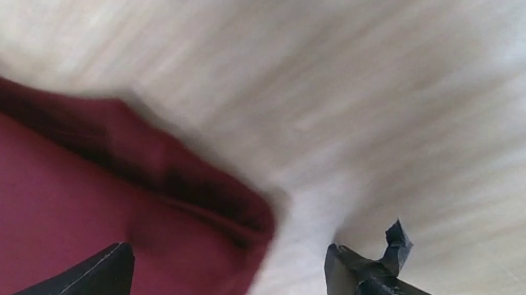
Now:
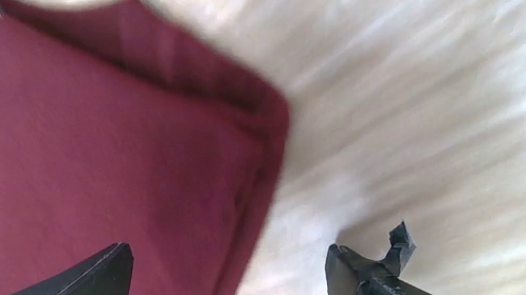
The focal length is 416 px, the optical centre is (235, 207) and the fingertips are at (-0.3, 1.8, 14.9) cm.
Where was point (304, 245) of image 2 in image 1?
out of view
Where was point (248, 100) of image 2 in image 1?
[234, 207]
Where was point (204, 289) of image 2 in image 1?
out of view
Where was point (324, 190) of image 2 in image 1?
[296, 266]
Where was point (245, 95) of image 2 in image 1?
[230, 202]
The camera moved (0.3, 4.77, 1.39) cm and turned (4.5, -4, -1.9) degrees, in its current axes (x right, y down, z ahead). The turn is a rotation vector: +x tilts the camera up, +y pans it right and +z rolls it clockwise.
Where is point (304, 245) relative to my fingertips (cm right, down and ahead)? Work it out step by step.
Same point in image 1: out of view, so can't triangulate
Depth by eye ≈ 15.6 cm
Right of the camera = (x - centre x) · depth / focal length = (304 - 235) · 15.6 / 416 = 2.6 cm
Down from the camera = (y - centre y) · depth / focal length = (245 - 207) · 15.6 / 416 = 1.4 cm
Offset = (right, down, depth) - fingertips = (2.6, 1.4, 15.6) - (-0.3, 1.8, 14.9) = (2.9, -0.4, 0.7) cm
Between the fingers? maybe
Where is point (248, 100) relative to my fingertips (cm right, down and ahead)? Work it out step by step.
Same point in image 1: (234, 207)
Lens distortion: small
With the camera's turn undone = (234, 207) rotated by (-4.5, 4, 1.9) degrees = (263, 240)
Parallax in y = 240 - 100 = 140 px
Pixels from centre = 240 - 207 = 33 px
Depth = (focal length · move down - pixels from centre · move ahead) / parallax = (416 · 4.77 - 33 · 1.39) / 140 = (1984.32 - 45.87) / 140 = 1938.45 / 140 = 13.8 cm
Right of the camera = (x - centre x) · depth / focal length = (248 - 235) · 13.8 / 416 = 0.4 cm
Down from the camera = (y - centre y) · depth / focal length = (100 - 207) · 13.8 / 416 = -3.5 cm
Offset = (right, down, depth) - fingertips = (0.4, -3.5, 13.8) - (-0.3, 1.8, 14.9) = (0.7, -5.3, -1.1) cm
Between the fingers? no
